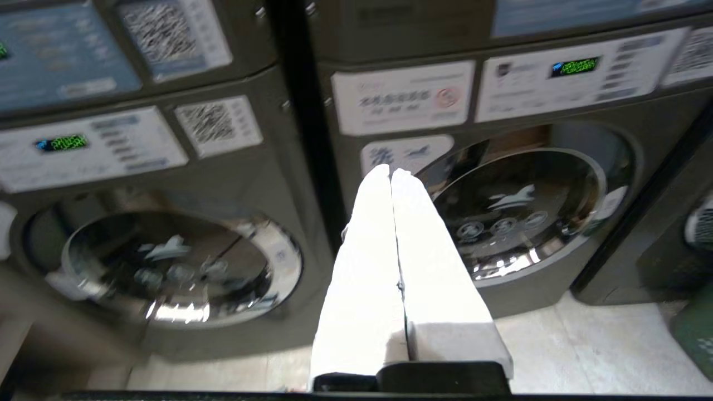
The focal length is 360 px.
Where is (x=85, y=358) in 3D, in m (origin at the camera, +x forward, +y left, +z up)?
(1.168, 0.871, -0.503)

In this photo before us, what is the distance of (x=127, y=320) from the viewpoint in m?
0.921

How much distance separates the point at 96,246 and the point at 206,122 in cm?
41.5

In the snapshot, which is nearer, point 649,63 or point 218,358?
point 649,63

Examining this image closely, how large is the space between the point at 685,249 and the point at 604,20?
2.677ft

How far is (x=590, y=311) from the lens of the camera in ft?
3.974

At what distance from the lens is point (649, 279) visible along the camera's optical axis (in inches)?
42.61

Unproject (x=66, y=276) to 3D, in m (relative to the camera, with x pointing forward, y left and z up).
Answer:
(0.778, 0.620, -0.158)

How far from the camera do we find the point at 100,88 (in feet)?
1.494

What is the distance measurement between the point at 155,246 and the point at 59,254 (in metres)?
0.178

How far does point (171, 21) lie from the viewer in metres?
0.415

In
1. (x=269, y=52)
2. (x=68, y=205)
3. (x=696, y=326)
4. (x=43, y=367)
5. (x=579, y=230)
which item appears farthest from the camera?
(x=43, y=367)

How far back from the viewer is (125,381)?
3.967ft

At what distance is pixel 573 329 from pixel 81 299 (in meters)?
1.402

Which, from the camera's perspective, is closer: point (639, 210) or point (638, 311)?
point (639, 210)

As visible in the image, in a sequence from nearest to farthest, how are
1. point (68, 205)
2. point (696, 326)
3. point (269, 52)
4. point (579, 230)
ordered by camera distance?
point (269, 52)
point (68, 205)
point (579, 230)
point (696, 326)

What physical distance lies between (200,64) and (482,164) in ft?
1.551

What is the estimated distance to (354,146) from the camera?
590 mm

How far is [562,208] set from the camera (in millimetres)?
804

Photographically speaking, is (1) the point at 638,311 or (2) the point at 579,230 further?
(1) the point at 638,311

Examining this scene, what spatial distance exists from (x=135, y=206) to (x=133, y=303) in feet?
1.229

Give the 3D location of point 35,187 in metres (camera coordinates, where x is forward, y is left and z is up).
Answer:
(0.562, 0.496, 0.024)

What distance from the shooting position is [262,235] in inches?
29.47
